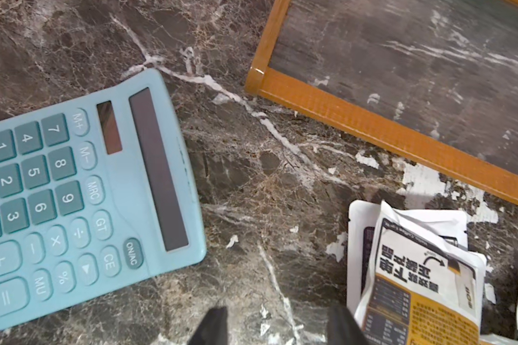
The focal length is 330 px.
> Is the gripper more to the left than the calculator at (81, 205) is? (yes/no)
no
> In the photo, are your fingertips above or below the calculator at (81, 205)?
below
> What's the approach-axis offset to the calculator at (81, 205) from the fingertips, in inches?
4
